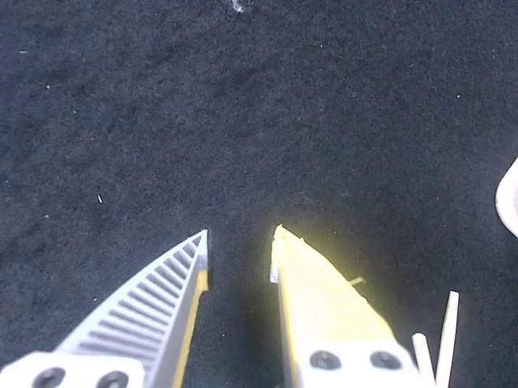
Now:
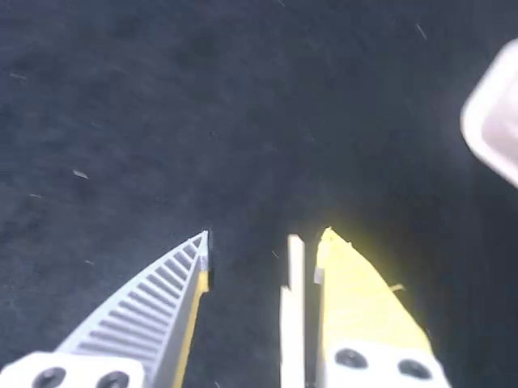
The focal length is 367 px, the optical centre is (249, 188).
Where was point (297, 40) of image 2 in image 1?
[341, 98]
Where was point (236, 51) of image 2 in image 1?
[281, 100]
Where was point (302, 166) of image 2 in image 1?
[333, 225]
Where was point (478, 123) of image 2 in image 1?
[512, 206]
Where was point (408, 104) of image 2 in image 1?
[444, 178]
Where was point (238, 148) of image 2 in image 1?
[270, 196]
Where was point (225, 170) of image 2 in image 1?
[254, 218]
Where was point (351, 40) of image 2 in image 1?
[394, 107]
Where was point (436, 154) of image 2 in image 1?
[468, 232]
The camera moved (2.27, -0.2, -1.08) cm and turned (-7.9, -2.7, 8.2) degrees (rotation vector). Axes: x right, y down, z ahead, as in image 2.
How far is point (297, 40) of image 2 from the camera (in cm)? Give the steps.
In image 1: (341, 98)
Lens distortion: small
Corrected for the turn = (341, 98) rotated by (7.9, 2.7, -8.2) degrees = (346, 26)
Disparity in x = 346 − 297 = 49 px
Pixels from centre = 346 − 249 = 97 px
Depth = (focal length × move right − pixels from centre × move ahead) ÷ disparity = (367 × 2.27 − 97 × (-1.08)) ÷ 49 = (833.09 − (-104.76)) ÷ 49 = 937.85 ÷ 49 = 19.1 cm
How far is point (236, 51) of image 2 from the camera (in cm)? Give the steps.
In image 1: (281, 100)
Lens distortion: small
Corrected for the turn = (281, 100) rotated by (7.9, 2.7, -8.2) degrees = (283, 39)
Disparity in x = 283 − 236 = 47 px
Pixels from centre = 283 − 249 = 34 px
Depth = (focal length × move right − pixels from centre × move ahead) ÷ disparity = (367 × 2.27 − 34 × (-1.08)) ÷ 47 = (833.09 − (-36.72)) ÷ 47 = 869.81 ÷ 47 = 18.5 cm
